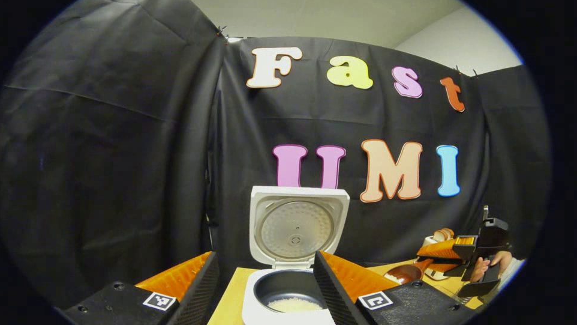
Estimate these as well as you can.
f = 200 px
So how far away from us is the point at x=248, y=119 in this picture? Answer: 86 cm.
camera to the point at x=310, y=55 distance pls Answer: 88 cm.
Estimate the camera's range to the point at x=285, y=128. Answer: 85 cm.
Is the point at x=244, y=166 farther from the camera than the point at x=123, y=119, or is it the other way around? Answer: The point at x=244, y=166.
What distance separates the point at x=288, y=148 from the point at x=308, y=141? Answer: 10 cm.
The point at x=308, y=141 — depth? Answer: 84 cm.
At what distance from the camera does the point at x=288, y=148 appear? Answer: 85 cm.
